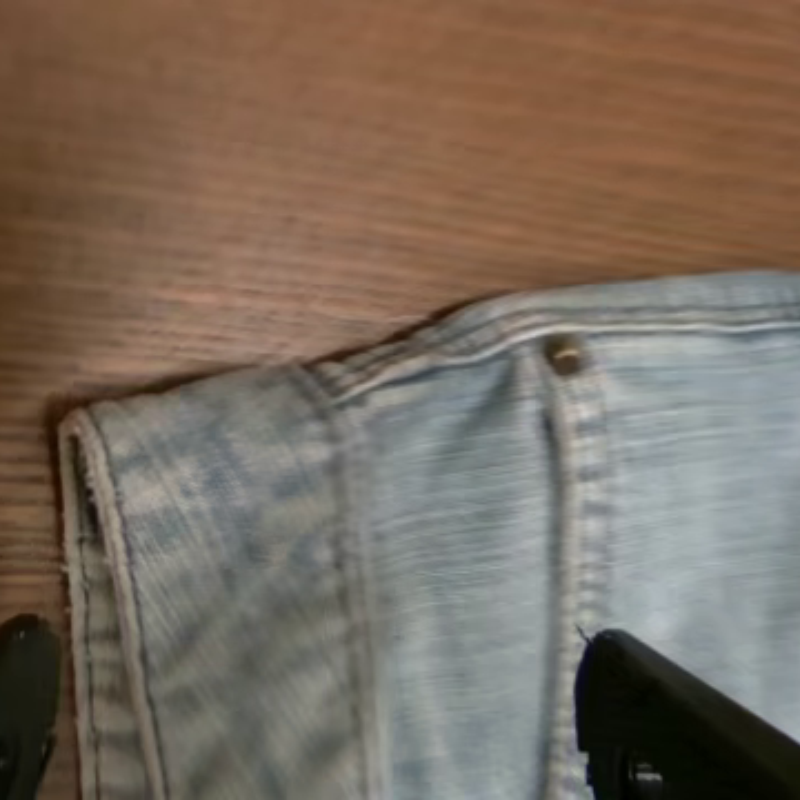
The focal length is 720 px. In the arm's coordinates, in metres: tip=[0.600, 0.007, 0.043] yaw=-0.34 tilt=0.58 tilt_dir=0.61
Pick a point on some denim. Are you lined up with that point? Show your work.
Denim: at (363, 523)
Where the gripper would land: (244, 590)
Error right in the picture ≈ 0.023 m
Error up in the picture ≈ 0.011 m
Picture right, in the arm's axes = (cos(yaw), sin(yaw)) = (cos(-0.34), sin(-0.34)) = (0.943, -0.333)
Picture up, in the arm's axes = (-sin(yaw), cos(yaw)) = (0.333, 0.943)
Move = error right × picture right + error up × picture up = 0.023 × (0.943, -0.333) + 0.011 × (0.333, 0.943) = (0.025, 0.003) m
Goal = tip + move = (0.600, 0.007) + (0.025, 0.003) = (0.625, 0.010) m
Distance to move = √(0.025² + 0.003²) = 0.025 m
Lined up (within 0.02 m)? 0.025 ≥ 0.02, so no
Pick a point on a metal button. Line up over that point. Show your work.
Metal button: at (561, 347)
Where the gripper would land: (244, 590)
Error right in the picture ≈ 0.067 m
Error up in the picture ≈ 0.046 m
Picture right, in the arm's axes = (cos(yaw), sin(yaw)) = (cos(-0.34), sin(-0.34)) = (0.943, -0.333)
Picture up, in the arm's axes = (-sin(yaw), cos(yaw)) = (0.333, 0.943)
Move = error right × picture right + error up × picture up = 0.067 × (0.943, -0.333) + 0.046 × (0.333, 0.943) = (0.078, 0.021) m
Goal = tip + move = (0.600, 0.007) + (0.078, 0.021) = (0.678, 0.028) m
Distance to move = √(0.078² + 0.021²) = 0.081 m
Lined up to begin with (within 0.02 m)? 0.081 ≥ 0.02, so no
